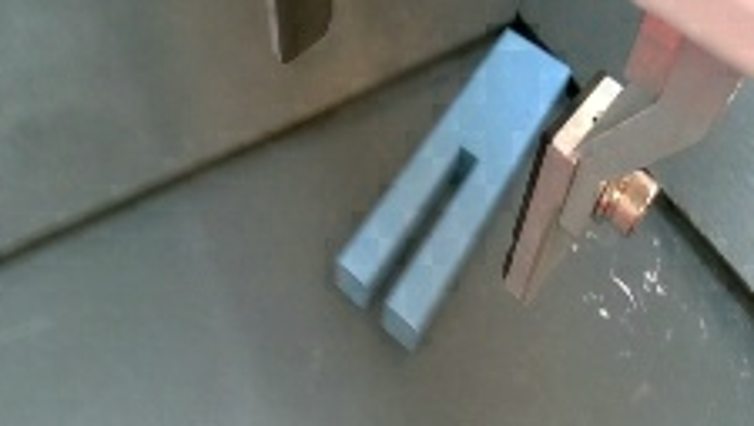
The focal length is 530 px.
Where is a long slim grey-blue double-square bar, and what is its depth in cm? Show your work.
Position in the image: (484, 139)
Endpoints: (409, 159), (495, 211)
Span in the image = √((495 - 409)² + (211 - 159)²) = 100 px
Real span ≈ 4.3 cm
Depth = focal length · real span / span in the image = 530 · 4.3 / 100 = 22.8 cm
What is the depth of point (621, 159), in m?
0.099
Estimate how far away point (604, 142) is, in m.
0.099
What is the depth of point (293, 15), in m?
0.131
